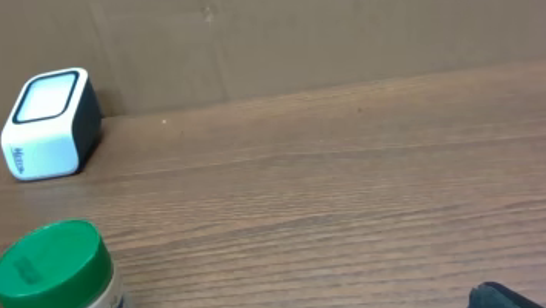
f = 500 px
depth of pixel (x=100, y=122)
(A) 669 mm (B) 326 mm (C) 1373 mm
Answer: (A) 669 mm
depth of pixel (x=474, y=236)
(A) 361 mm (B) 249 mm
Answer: (A) 361 mm
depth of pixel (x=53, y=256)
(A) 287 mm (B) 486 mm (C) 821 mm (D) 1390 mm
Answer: (A) 287 mm
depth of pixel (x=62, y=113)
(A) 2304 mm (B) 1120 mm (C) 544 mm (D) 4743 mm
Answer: (C) 544 mm
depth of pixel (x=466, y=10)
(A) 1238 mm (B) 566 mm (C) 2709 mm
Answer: (B) 566 mm
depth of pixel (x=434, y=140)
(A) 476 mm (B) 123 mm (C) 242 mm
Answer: (A) 476 mm
